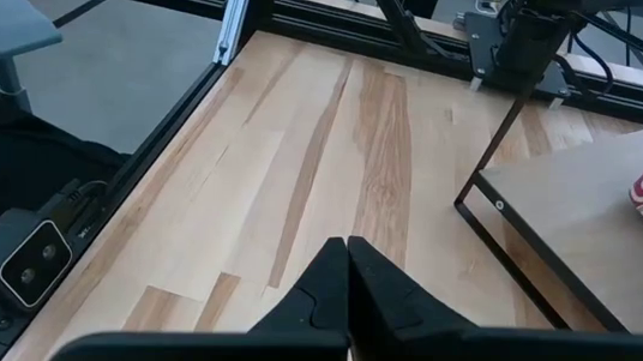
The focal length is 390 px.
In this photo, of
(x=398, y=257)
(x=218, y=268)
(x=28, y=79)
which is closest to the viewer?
(x=218, y=268)

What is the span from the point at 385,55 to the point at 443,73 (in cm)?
8.2

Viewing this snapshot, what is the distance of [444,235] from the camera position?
0.342 metres

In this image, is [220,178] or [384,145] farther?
[384,145]

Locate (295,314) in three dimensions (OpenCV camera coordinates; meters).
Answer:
(-0.004, 0.022, 0.062)

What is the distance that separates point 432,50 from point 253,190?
339mm

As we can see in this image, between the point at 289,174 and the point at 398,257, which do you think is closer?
the point at 398,257

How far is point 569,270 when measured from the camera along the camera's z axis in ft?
0.916

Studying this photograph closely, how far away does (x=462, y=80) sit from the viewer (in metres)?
0.542

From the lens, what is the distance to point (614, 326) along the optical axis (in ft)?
0.846

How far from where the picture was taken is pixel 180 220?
1.011 ft

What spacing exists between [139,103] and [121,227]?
159.2cm

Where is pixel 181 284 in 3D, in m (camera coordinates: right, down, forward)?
(-0.099, 0.074, 0.270)

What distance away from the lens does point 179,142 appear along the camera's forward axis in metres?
0.370

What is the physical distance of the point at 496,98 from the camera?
0.523 metres

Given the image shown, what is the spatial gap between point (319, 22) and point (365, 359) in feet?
1.842

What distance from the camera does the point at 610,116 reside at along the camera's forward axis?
536 millimetres

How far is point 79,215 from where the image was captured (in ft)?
0.916

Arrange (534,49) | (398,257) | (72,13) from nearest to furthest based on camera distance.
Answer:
(398,257)
(534,49)
(72,13)

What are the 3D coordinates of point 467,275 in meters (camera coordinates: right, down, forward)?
(0.117, 0.077, 0.317)

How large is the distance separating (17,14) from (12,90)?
12.0 centimetres

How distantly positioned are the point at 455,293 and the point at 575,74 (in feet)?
1.299

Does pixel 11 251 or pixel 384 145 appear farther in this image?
pixel 384 145
